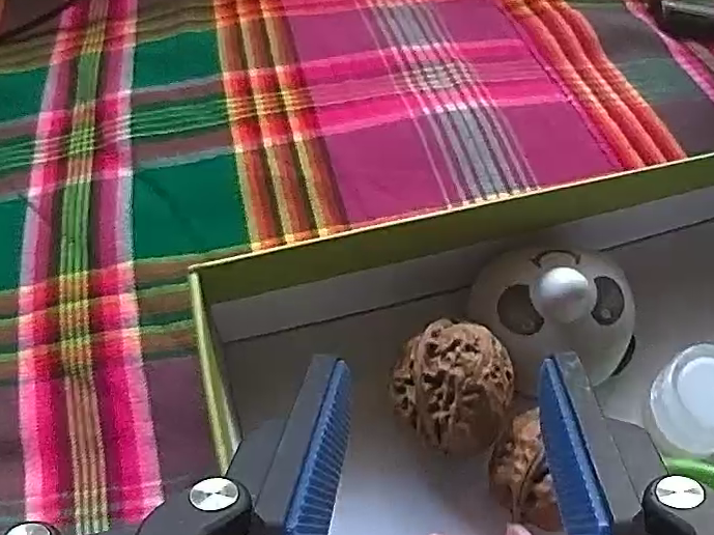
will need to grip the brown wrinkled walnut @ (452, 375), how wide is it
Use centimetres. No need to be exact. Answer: 3 cm wide.
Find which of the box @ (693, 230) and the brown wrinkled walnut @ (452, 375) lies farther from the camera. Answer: The box is more distant.
